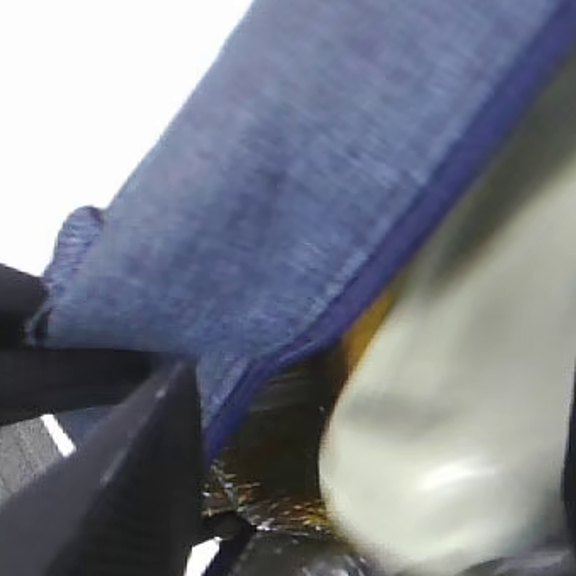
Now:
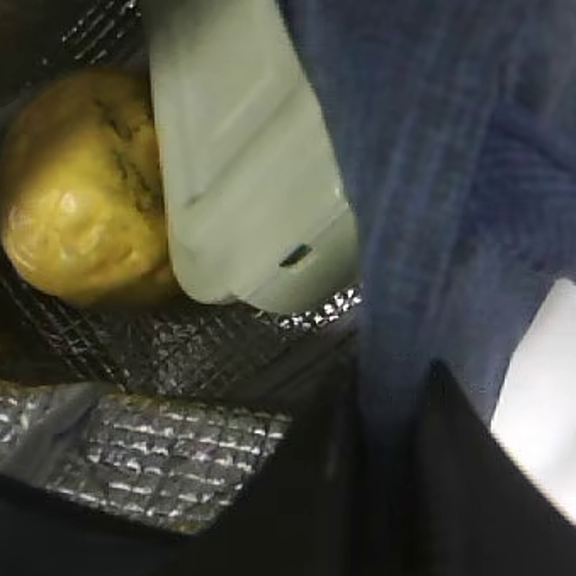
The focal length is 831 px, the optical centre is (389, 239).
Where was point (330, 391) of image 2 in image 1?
on the gripper
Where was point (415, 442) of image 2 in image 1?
on the gripper
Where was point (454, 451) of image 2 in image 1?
on the gripper
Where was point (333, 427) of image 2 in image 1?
on the gripper
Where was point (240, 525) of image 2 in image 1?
on the gripper
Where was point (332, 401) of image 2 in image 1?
on the gripper
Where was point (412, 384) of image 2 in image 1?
on the gripper
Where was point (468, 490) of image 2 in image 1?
on the gripper
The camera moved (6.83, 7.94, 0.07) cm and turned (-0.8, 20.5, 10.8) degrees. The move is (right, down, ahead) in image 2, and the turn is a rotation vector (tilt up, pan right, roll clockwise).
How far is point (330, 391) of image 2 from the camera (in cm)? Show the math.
Match in image 1: it moves with the camera, so can't triangulate
Estimated depth ≈ 10.5 cm
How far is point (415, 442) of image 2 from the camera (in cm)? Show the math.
Match in image 1: it moves with the camera, so can't triangulate
Estimated depth ≈ 9.6 cm
